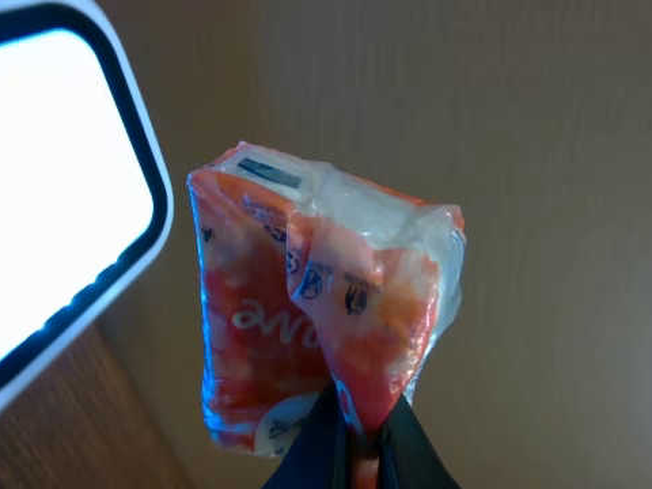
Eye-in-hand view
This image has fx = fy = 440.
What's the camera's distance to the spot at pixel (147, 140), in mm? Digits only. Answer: 146
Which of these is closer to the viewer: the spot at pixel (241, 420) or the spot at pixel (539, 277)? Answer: spot at pixel (241, 420)
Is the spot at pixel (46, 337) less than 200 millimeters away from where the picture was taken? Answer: Yes
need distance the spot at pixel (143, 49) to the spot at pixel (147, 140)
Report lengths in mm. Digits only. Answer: 62
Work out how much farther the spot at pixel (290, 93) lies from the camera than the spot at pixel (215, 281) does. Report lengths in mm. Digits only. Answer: 99
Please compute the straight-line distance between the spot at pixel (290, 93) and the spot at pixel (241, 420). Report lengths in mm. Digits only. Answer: 138
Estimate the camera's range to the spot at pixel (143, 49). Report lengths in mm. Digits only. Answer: 184
